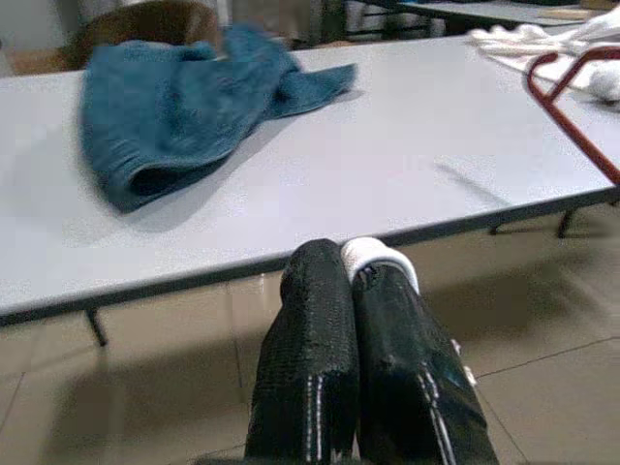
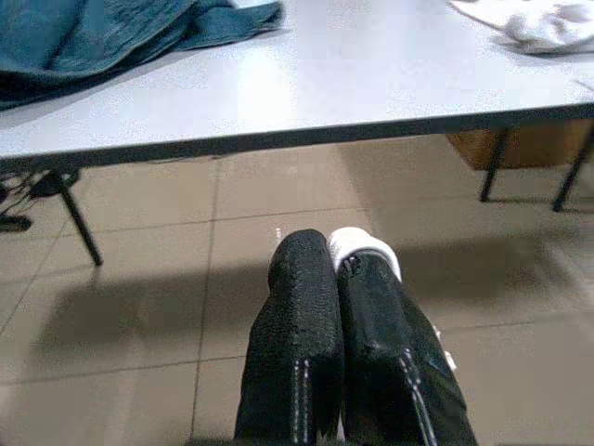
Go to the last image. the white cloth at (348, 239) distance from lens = 9cm.
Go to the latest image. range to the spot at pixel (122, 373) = 86cm.
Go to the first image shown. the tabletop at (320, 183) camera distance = 33cm.
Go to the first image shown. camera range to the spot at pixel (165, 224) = 29cm.
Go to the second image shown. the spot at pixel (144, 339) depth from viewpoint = 92cm.
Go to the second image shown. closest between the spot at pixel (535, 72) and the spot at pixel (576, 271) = The spot at pixel (535, 72).
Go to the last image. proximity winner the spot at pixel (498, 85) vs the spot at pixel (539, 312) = The spot at pixel (498, 85).
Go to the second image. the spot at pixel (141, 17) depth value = 42cm.
